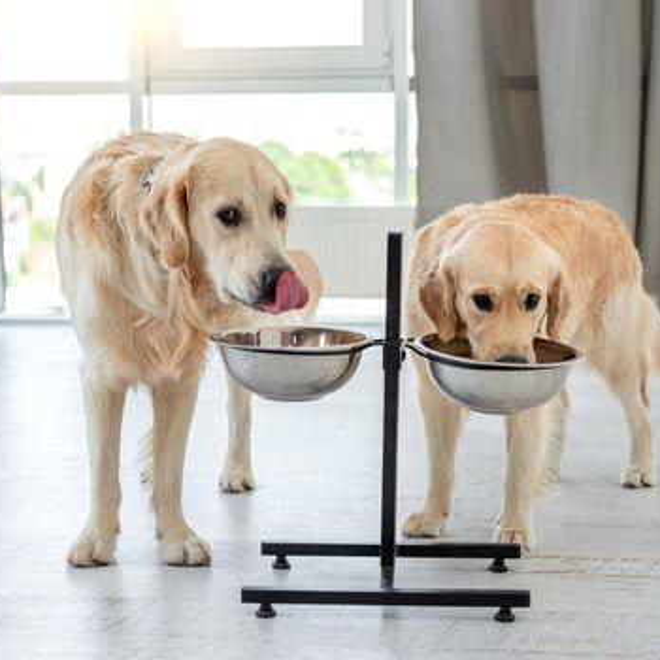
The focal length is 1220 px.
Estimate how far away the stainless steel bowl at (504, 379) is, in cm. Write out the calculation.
Opposite edges: (407, 346), (578, 353)
Physical span: about 25.9 cm
Apparent span = sqrt((578 - 407)^2 + (353 - 346)^2) = 171 px
Distance from the camera = focal length * physical span / apparent span = 1220 * 25.9 / 171 = 184.8 cm
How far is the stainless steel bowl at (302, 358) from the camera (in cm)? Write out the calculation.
Opposite edges: (216, 347), (375, 342)
Physical span: about 24.7 cm
Apparent span = sqrt((375 - 216)^2 + (347 - 342)^2) = 159 px
Distance from the camera = focal length * physical span / apparent span = 1220 * 24.7 / 159 = 189.5 cm
